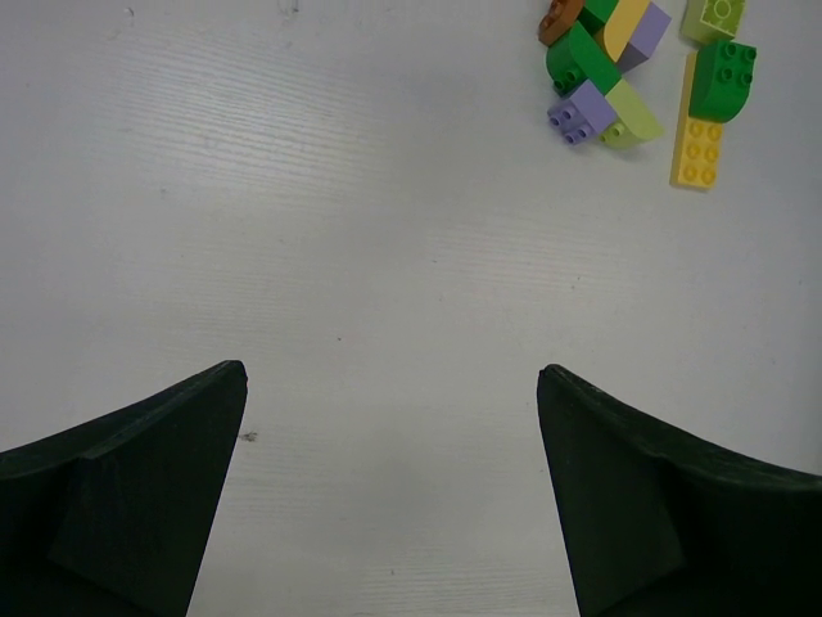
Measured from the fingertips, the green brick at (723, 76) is 34.2 cm away.
